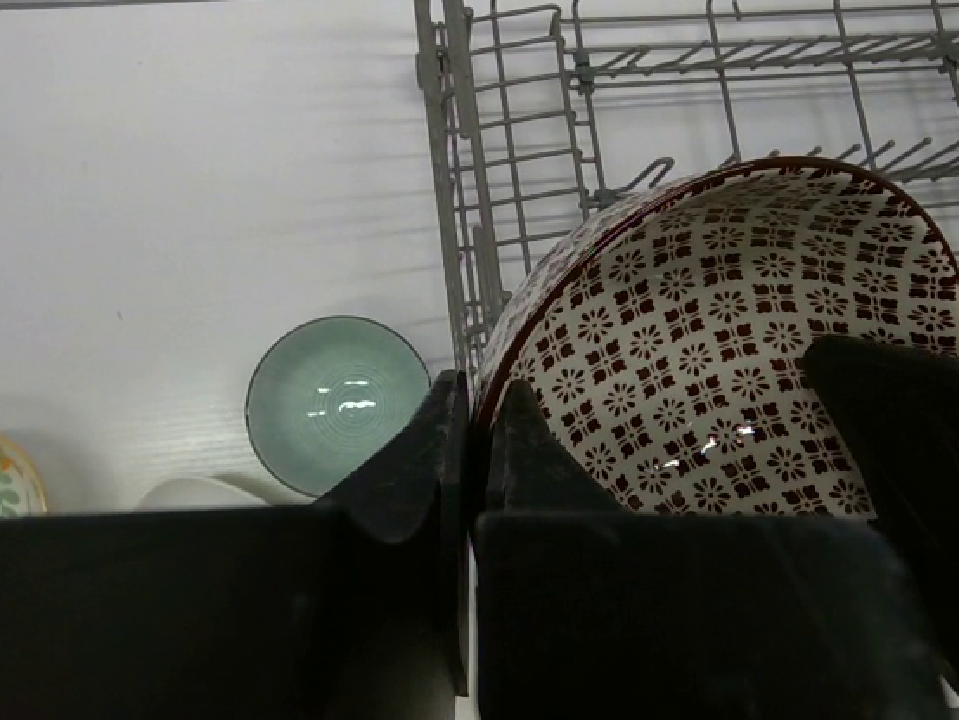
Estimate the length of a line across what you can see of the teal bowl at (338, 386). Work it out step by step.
Real size: about 11.1 cm
Edge pixels: (260, 458), (395, 334)
Size in the image = sqrt((395 - 260)^2 + (458 - 334)^2) = 183 px
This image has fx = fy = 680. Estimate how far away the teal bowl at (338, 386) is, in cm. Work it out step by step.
Distance = focal length * real size / size in the image = 680 * 11.1 / 183 = 41.2 cm
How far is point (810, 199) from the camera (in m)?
0.15
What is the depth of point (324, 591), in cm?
4.4
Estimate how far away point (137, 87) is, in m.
0.50
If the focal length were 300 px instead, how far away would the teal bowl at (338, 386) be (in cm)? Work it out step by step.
Distance = focal length * real size / size in the image = 300 * 11.1 / 183 = 18.2 cm
